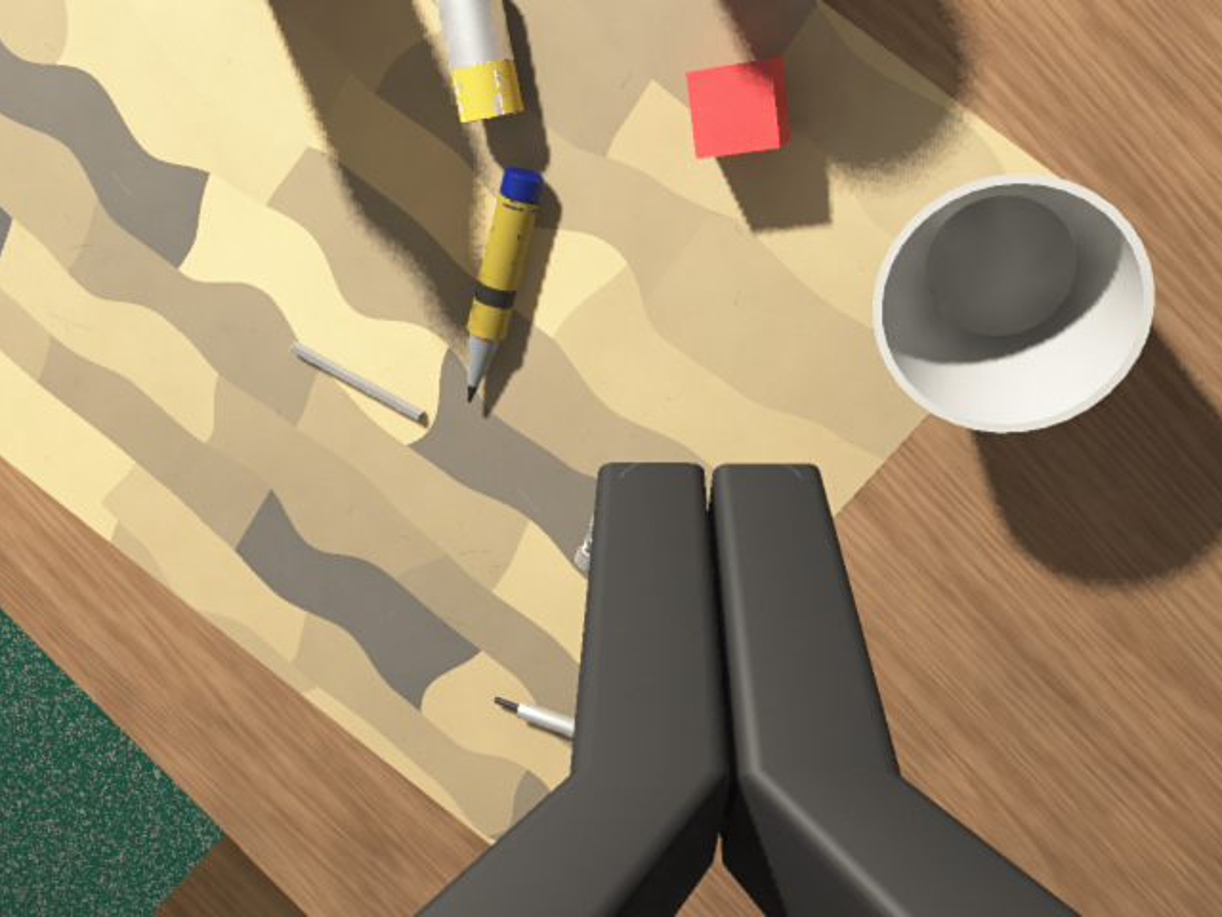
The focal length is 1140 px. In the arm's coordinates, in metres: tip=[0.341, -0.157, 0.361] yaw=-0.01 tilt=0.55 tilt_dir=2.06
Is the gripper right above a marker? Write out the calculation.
Marker: at (501, 268)
Going straight down, the gripper lands at: (892, 148)
Offset right in the picture ≈ -0.155 m
Offset up in the picture ≈ -0.051 m
Picture right, in the arm's axes = (cos(yaw), sin(yaw)) = (cos(-0.01), sin(-0.01)) = (1.000, -0.010)
Picture up, in the arm's axes = (-sin(yaw), cos(yaw)) = (0.010, 1.000)
Move = offset right × picture right + offset up × picture up = -0.155 × (1.000, -0.010) + (-0.051) × (0.010, 1.000) = (-0.156, -0.049) m
Target = tip + move = (0.341, -0.157) + (-0.156, -0.049) = (0.185, -0.206) m
Length of the move = √((-0.156)² + (-0.049)²) = 0.164 m
Lined up (within 0.02 m)? 0.164 ≥ 0.02, so no
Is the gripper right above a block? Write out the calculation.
Block: at (737, 107)
Going straight down, the gripper lands at: (892, 148)
Offset right in the picture ≈ -0.055 m
Offset up in the picture ≈ 0.016 m
Picture right, in the arm's axes = (cos(yaw), sin(yaw)) = (cos(-0.01), sin(-0.01)) = (1.000, -0.010)
Picture up, in the arm's axes = (-sin(yaw), cos(yaw)) = (0.010, 1.000)
Move = offset right × picture right + offset up × picture up = -0.055 × (1.000, -0.010) + 0.016 × (0.010, 1.000) = (-0.055, 0.017) m
Target = tip + move = (0.341, -0.157) + (-0.055, 0.017) = (0.286, -0.140) m
Length of the move = √((-0.055)² + 0.017²) = 0.058 m
Lined up (within 0.02 m)? 0.058 ≥ 0.02, so no
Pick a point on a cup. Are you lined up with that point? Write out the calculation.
Cup: at (1012, 302)
Going straight down, the gripper lands at: (892, 148)
Offset right in the picture ≈ 0.051 m
Offset up in the picture ≈ -0.055 m
Picture right, in the arm's axes = (cos(yaw), sin(yaw)) = (cos(-0.01), sin(-0.01)) = (1.000, -0.010)
Picture up, in the arm's axes = (-sin(yaw), cos(yaw)) = (0.010, 1.000)
Move = offset right × picture right + offset up × picture up = 0.051 × (1.000, -0.010) + (-0.055) × (0.010, 1.000) = (0.050, -0.056) m
Target = tip + move = (0.341, -0.157) + (0.050, -0.056) = (0.391, -0.213) m
Length of the move = √(0.050² + (-0.056)²) = 0.075 m
Lined up (within 0.02 m)? 0.075 ≥ 0.02, so no
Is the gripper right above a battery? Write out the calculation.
Battery: at (480, 58)
Going straight down, the gripper lands at: (892, 148)
Offset right in the picture ≈ -0.158 m
Offset up in the picture ≈ 0.033 m
Picture right, in the arm's axes = (cos(yaw), sin(yaw)) = (cos(-0.01), sin(-0.01)) = (1.000, -0.010)
Picture up, in the arm's axes = (-sin(yaw), cos(yaw)) = (0.010, 1.000)
Move = offset right × picture right + offset up × picture up = -0.158 × (1.000, -0.010) + 0.033 × (0.010, 1.000) = (-0.158, 0.035) m
Target = tip + move = (0.341, -0.157) + (-0.158, 0.035) = (0.183, -0.122) m
Length of the move = √((-0.158)² + 0.035²) = 0.162 m
Lined up (within 0.02 m)? 0.162 ≥ 0.02, so no
